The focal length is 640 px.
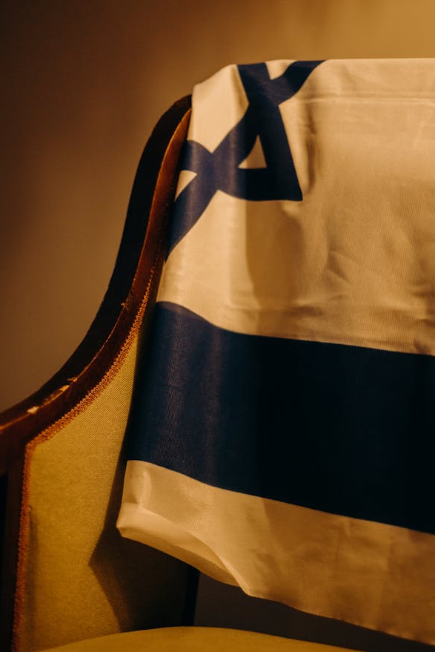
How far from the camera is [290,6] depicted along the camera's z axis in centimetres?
137

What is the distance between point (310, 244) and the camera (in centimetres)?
63

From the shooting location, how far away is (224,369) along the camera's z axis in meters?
0.64

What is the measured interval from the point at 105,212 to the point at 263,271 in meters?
1.01

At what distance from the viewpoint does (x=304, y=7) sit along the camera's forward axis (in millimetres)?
1357

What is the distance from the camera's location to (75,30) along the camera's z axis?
1.62 meters

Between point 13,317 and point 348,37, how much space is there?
1.06 metres

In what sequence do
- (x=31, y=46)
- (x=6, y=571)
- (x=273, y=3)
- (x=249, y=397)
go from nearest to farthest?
(x=6, y=571), (x=249, y=397), (x=273, y=3), (x=31, y=46)

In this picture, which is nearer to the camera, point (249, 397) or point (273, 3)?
point (249, 397)

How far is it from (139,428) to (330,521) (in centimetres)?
19

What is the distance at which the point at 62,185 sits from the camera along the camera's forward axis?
1.63m

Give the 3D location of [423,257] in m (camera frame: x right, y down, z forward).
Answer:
(0.19, -0.06, 0.59)

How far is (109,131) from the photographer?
62.6 inches

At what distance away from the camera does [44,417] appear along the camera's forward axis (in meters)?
0.51

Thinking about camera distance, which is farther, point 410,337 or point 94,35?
point 94,35

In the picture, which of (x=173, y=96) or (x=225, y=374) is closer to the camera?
(x=225, y=374)

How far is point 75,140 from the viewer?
1627 mm

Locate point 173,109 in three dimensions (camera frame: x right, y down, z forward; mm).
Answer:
(-48, -232, 680)

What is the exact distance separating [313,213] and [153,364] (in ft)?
0.71

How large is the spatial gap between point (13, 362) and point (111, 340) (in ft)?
3.88

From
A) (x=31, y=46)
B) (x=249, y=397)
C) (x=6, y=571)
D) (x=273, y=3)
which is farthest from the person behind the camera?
(x=31, y=46)

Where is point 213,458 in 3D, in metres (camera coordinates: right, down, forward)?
(0.00, 0.13, 0.62)

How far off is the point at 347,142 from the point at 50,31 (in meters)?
1.31
